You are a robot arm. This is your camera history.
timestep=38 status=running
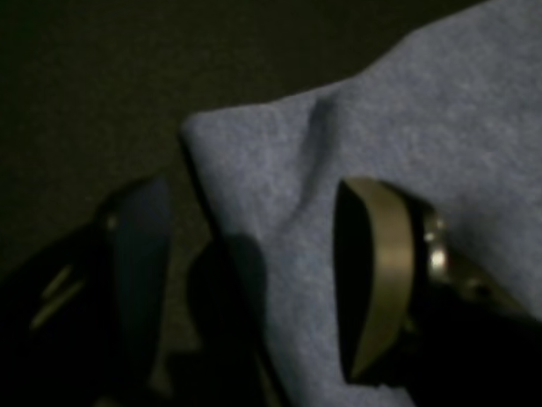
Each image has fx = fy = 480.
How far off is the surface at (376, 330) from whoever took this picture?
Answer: Approx. 8.3 cm.
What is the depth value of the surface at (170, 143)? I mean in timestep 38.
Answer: Approx. 22.6 cm.
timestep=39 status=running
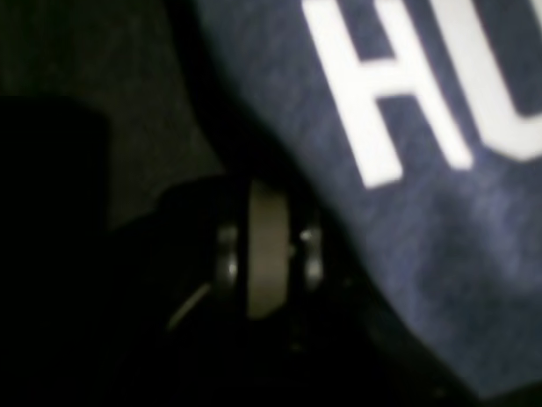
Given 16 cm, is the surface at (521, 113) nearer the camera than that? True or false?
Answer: True.
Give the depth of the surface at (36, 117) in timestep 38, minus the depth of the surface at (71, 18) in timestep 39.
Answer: 10.9 cm.
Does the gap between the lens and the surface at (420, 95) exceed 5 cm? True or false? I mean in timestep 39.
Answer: True.
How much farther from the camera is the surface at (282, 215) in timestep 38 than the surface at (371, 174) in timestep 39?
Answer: 8.9 cm.
